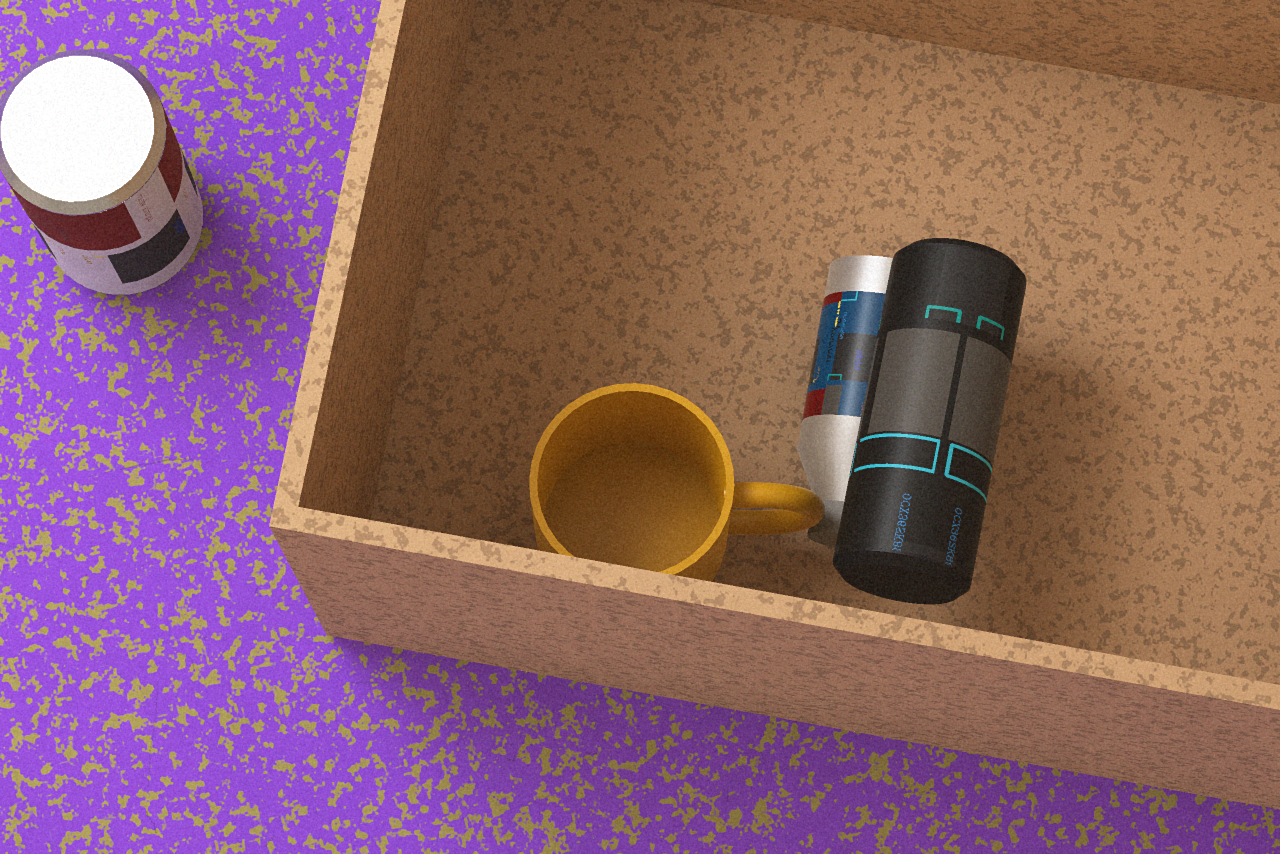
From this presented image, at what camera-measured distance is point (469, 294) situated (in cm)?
137.2

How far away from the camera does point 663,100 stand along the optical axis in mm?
1391

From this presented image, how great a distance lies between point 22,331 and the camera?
137.1 cm

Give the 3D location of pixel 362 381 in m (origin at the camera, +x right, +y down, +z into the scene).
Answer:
(-0.104, -0.017, 1.243)

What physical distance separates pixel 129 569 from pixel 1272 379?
0.472 metres

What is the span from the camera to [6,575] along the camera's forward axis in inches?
53.05

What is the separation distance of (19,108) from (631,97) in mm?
265

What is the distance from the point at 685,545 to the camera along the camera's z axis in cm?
134.4

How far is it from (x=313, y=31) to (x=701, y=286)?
0.648 ft

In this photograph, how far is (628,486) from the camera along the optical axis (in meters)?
1.350

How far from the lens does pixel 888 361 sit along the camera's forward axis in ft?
4.175

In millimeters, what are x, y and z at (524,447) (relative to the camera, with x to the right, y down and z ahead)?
(-47, 8, 1357)

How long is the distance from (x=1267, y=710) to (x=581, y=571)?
0.235 m

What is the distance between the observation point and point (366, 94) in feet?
3.817

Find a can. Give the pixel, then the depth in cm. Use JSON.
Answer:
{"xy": [930, 422], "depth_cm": 125.5}
